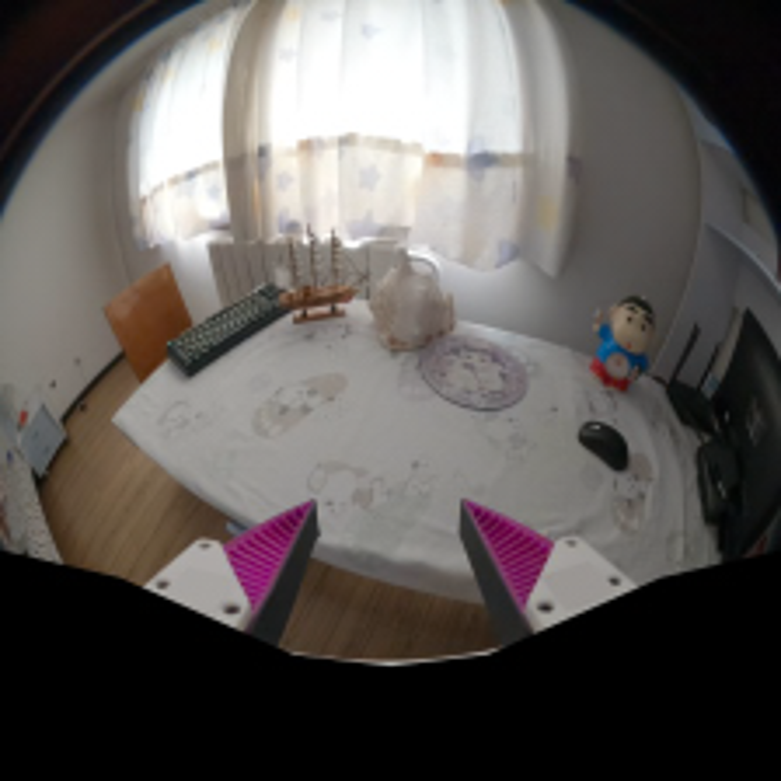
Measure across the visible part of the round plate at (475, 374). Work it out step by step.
True span ≈ 23.0 cm
Edges: (419, 355), (525, 391)
Span in the image = √((525 − 419)² + (391 − 355)²) = 112 px
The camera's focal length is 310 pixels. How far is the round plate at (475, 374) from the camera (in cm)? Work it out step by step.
Depth = focal length × true span ÷ span in the image = 310 × 23.0 ÷ 112 = 63.7 cm
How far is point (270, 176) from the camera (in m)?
0.728
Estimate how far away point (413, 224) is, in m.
0.774
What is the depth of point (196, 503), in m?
1.108
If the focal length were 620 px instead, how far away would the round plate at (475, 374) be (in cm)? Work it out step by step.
Depth = focal length × true span ÷ span in the image = 620 × 23.0 ÷ 112 = 127.3 cm
